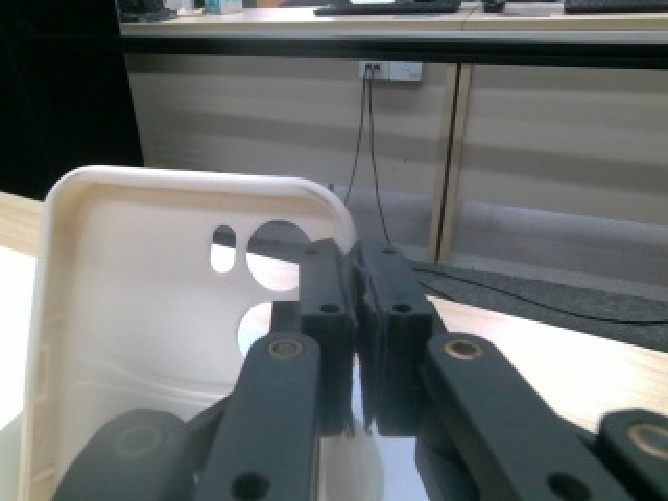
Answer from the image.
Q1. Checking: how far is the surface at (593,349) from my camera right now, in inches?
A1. Around 11.5 in

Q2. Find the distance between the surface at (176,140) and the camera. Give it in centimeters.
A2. Around 161.3 cm

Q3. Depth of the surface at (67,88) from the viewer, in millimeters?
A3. Around 1234 mm

